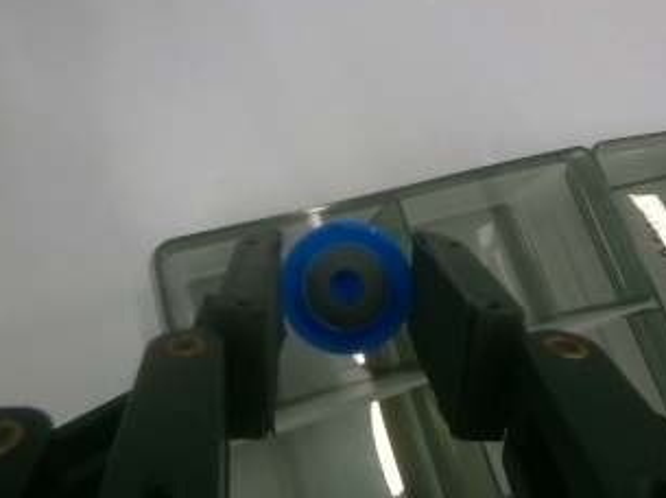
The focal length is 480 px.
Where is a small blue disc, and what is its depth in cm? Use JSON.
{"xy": [363, 289], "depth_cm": 8.6}
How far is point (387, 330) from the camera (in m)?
0.087
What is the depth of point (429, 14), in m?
0.201
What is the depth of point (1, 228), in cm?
15.1
